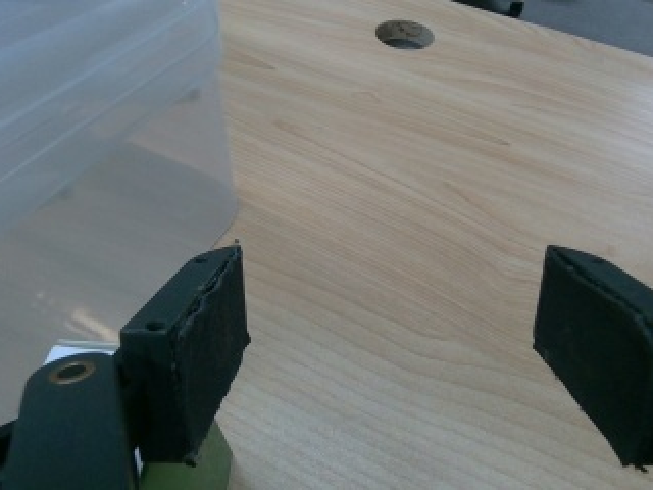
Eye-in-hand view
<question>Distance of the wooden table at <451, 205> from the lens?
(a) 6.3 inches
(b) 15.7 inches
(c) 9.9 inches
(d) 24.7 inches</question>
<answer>c</answer>
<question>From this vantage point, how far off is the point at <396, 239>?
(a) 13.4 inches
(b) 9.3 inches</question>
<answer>b</answer>
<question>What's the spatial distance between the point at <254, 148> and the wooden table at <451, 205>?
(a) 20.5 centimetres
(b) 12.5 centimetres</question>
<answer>b</answer>
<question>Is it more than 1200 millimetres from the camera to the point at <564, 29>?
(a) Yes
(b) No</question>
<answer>a</answer>
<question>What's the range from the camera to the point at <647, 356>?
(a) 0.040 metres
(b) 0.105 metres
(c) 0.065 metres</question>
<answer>c</answer>
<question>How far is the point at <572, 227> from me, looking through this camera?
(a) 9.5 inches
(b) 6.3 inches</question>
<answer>a</answer>
